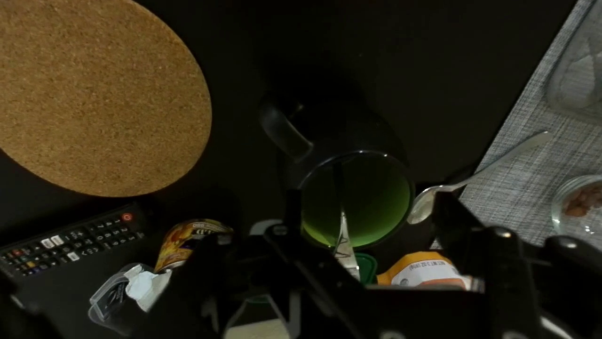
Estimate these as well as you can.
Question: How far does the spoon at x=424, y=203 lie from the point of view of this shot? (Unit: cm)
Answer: 38.6 centimetres from the camera.

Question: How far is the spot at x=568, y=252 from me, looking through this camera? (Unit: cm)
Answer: Maybe 11.0 centimetres.

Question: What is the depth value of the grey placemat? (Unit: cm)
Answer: Close to 40.0 centimetres.

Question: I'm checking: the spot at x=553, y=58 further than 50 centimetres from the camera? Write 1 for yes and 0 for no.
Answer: 0

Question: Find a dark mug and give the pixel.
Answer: x=348, y=131

